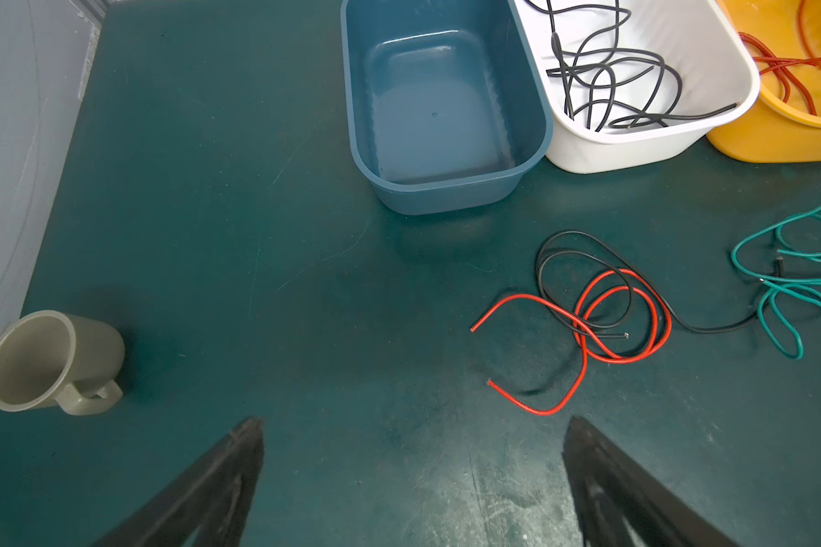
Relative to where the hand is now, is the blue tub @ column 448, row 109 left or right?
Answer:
Right.
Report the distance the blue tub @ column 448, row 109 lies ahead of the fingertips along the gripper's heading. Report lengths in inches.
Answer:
11.9 in.
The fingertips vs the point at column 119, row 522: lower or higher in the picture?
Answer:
Higher.
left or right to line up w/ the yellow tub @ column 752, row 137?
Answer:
Right.
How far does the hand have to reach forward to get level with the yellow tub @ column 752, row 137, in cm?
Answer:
21.8 cm.
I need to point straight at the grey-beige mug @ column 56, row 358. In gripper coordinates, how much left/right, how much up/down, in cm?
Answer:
Left 29.6 cm and down 9.5 cm.
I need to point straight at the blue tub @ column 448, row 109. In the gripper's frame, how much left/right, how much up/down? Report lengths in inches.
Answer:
Right 1.8 in and up 3.1 in.
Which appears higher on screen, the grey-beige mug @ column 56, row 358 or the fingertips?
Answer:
The grey-beige mug @ column 56, row 358.
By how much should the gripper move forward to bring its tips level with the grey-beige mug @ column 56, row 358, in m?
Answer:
0.139 m.
